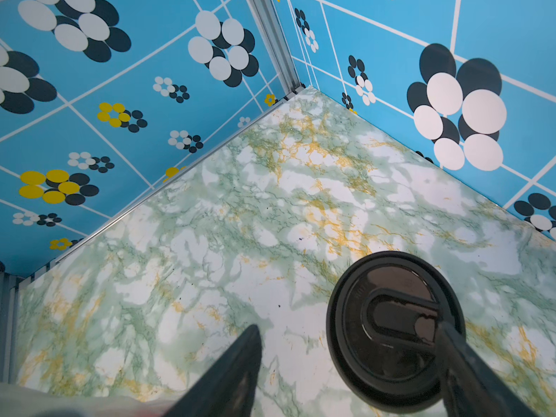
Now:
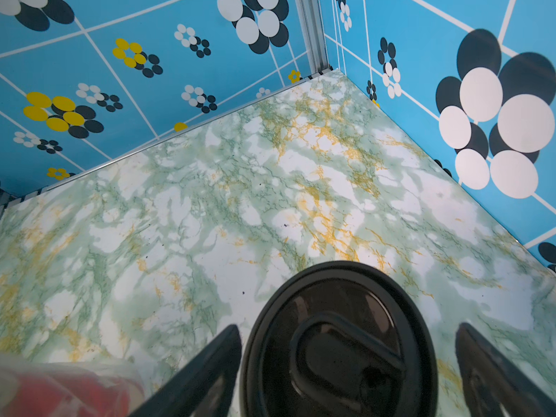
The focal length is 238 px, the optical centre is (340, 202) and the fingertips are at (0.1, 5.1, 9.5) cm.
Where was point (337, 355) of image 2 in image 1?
[395, 313]
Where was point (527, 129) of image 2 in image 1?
[486, 115]
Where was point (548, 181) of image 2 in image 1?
[511, 153]
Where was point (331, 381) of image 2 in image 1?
[397, 329]
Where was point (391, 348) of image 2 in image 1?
[429, 298]
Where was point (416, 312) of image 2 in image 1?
[438, 274]
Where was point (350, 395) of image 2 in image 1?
[413, 334]
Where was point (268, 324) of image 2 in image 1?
[341, 313]
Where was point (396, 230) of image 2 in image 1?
[397, 219]
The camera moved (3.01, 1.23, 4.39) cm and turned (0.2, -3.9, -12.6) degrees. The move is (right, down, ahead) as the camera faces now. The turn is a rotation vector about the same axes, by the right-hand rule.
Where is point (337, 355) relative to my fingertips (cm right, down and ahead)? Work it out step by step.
Same point in image 1: (395, 313)
Lens distortion: small
Without the rotation = (395, 313) rotated by (-0.2, 3.9, 12.6) degrees = (386, 327)
Disparity in x = 386 - 337 = 49 px
Pixels from centre = 386 - 340 = 46 px
Depth = (focal length × move right - pixels from centre × move ahead) / disparity = (238 × 3.01 - 46 × 4.39) / 49 = (716.38 - 201.94) / 49 = 514.44 / 49 = 10.5 cm
Right of the camera ≈ -0.2 cm
Down from the camera ≈ 6.3 cm
From the fingertips = (right, down, depth) - fingertips = (-0.2, 6.3, 10.5) - (0.1, 5.1, 9.5) = (-0.3, 1.2, 1.0) cm
Between the fingers? maybe
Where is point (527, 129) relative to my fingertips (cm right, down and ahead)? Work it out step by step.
Same point in image 1: (486, 115)
Lens distortion: small, but non-square pixels can throw off triangulation
Depth ≈ 23.3 cm
Right of the camera ≈ 18.2 cm
Down from the camera ≈ -6.6 cm
From the fingertips = (right, down, depth) - fingertips = (18.2, -6.6, 23.3) - (0.1, 5.1, 9.5) = (18.1, -11.7, 13.8) cm
Between the fingers? no
